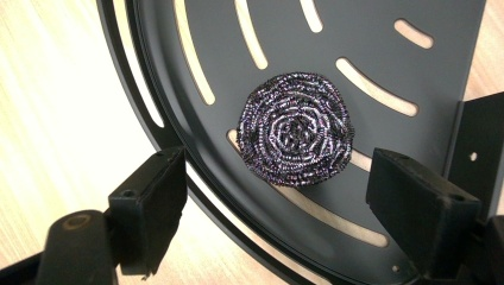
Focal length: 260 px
Which image half, right or left, should the arm drop a lid in so it is on the other side from the part of the dark quarter-round tray @ (367, 36)? Answer in JSON. Answer: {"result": "left"}
Which side edge, right or left, would the dark quarter-round tray @ (367, 36) leave the frame through if it took the shortest horizontal path out? Answer in JSON. Answer: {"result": "right"}
